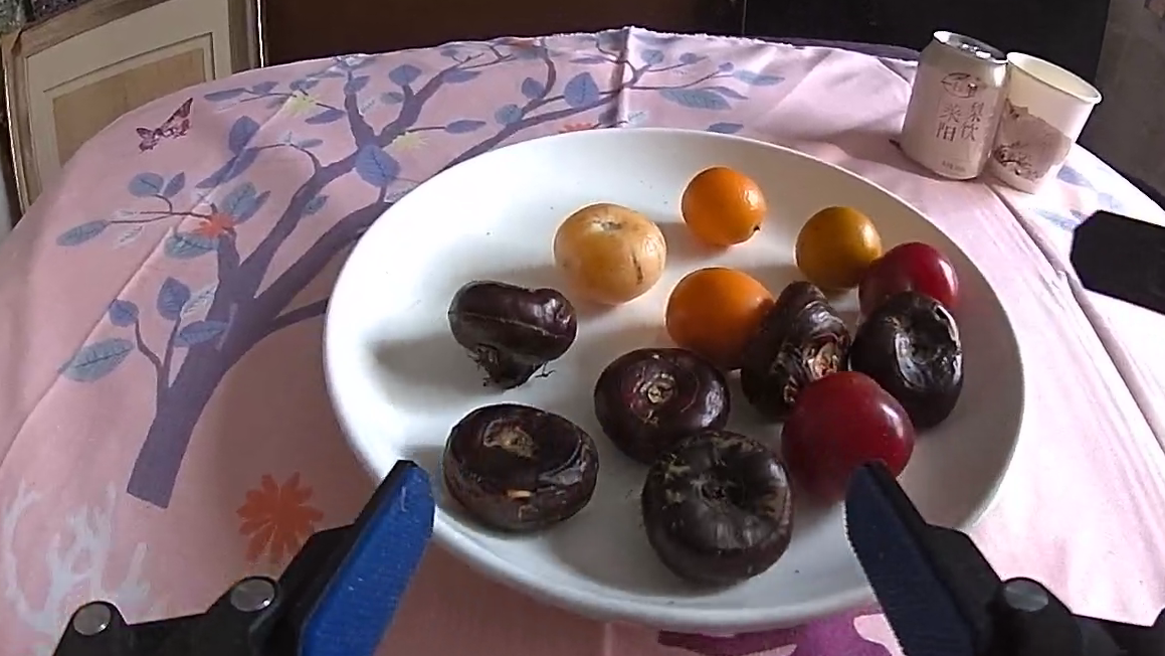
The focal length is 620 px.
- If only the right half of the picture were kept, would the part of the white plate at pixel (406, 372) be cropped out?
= yes
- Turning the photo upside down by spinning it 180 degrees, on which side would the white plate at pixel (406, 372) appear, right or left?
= right
